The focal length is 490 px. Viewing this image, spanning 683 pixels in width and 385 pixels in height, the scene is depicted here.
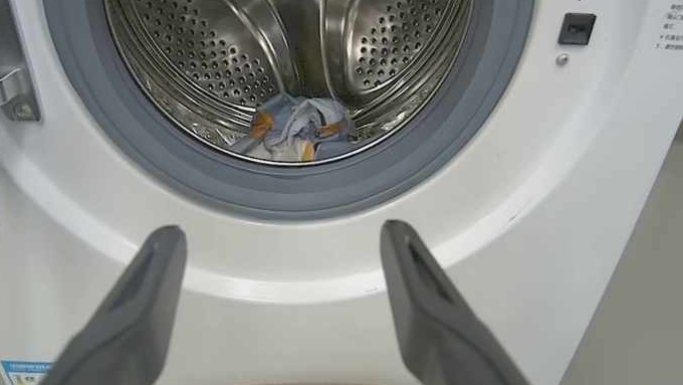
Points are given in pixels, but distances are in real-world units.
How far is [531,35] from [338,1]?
1.172 feet

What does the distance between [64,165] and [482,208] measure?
1.161ft

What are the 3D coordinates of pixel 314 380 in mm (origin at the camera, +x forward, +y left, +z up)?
(553, 30, -201)

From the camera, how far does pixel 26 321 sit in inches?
18.15

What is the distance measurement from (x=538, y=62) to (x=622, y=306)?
1.732ft

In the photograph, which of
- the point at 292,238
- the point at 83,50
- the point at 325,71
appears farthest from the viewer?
the point at 325,71

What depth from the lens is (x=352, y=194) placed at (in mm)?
431

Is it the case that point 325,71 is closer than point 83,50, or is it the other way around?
point 83,50

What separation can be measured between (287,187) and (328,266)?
0.089m

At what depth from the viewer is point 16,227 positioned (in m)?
0.403

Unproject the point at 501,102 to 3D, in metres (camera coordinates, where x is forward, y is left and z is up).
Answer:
(0.400, -0.125, 0.072)

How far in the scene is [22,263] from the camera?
0.422 m

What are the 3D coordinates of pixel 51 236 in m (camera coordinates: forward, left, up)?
(0.410, 0.249, -0.039)

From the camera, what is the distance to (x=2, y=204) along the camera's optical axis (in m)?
0.391

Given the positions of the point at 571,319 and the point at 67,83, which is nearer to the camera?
the point at 67,83

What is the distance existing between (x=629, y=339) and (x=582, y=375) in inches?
4.32

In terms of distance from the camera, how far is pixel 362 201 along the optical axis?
43.6 centimetres

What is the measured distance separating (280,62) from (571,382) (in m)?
0.557

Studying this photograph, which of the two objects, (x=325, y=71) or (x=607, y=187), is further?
(x=325, y=71)

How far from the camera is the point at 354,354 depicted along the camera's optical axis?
534 millimetres

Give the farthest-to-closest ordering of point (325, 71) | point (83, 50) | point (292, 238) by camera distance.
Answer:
point (325, 71) → point (292, 238) → point (83, 50)

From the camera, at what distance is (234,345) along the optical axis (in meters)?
0.509

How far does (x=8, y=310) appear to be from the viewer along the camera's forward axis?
452 mm
